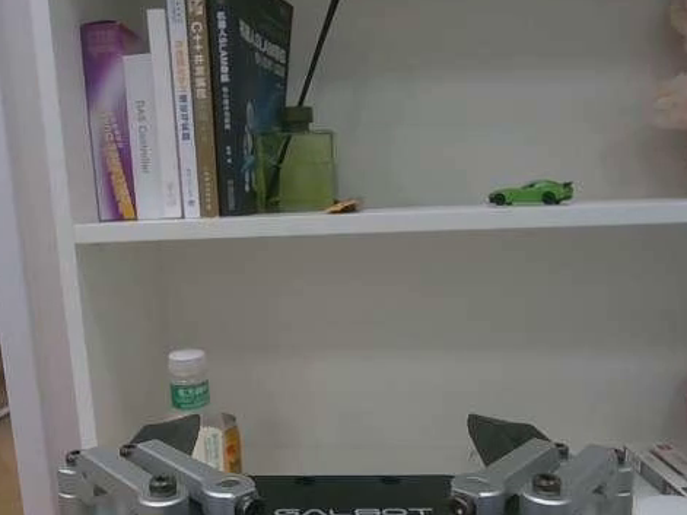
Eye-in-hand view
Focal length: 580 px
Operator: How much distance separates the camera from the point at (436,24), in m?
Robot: Depth: 0.750 m.
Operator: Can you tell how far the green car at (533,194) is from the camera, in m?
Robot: The camera is 0.595 m from the green car at (533,194).
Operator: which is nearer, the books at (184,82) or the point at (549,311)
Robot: Closer: the books at (184,82)
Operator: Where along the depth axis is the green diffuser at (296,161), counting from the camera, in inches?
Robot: 25.6 in from the camera.
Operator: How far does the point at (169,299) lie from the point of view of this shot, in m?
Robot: Roughly 0.803 m.
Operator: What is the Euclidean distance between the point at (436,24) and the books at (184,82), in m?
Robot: ~0.344 m
